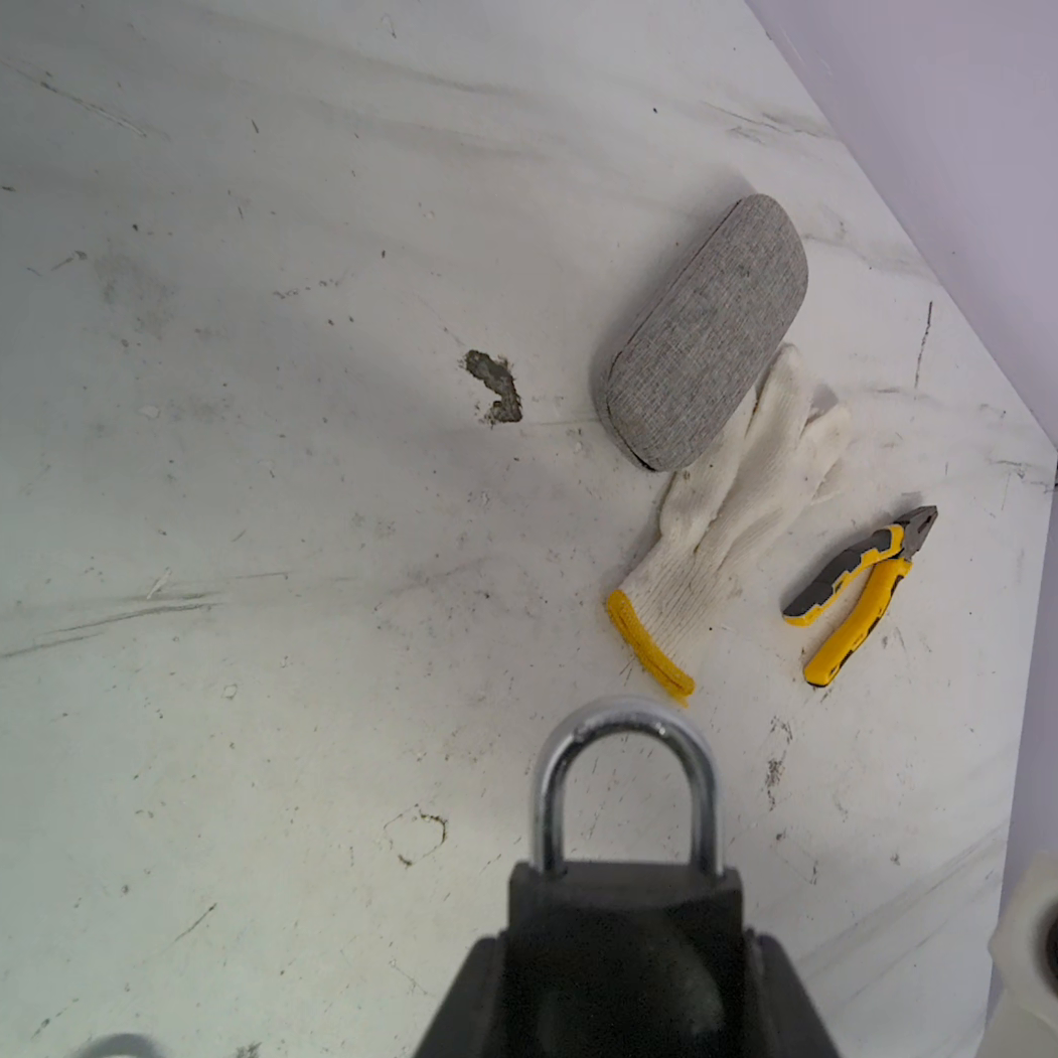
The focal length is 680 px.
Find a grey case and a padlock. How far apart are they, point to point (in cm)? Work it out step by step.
Grey case: at (696, 354), depth ≈ 30.4 cm
Padlock: at (622, 937), depth ≈ 8.5 cm
Gap across the image ≈ 14.4 cm
Depth gap = 30.4 - 8.5 = 21.9 cm
Total distance = √(gap across the image² + depth gap²) = √(14.4² + 21.9²) = 26.2 cm
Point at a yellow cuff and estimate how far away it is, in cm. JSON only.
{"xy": [662, 668], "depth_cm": 32.8}
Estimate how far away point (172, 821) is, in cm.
20.9
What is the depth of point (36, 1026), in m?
0.189
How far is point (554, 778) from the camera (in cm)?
9.6
